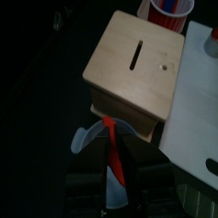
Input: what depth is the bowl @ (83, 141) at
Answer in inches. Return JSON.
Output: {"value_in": 10.4}
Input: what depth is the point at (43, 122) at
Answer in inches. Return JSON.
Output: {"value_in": 13.1}
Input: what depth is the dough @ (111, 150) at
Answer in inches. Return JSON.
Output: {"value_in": 5.4}
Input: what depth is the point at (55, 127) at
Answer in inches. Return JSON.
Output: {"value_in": 12.9}
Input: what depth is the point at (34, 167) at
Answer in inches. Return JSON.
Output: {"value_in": 11.7}
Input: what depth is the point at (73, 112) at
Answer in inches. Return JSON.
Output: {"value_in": 13.4}
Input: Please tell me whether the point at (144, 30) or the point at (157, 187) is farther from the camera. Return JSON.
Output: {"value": "point at (144, 30)"}
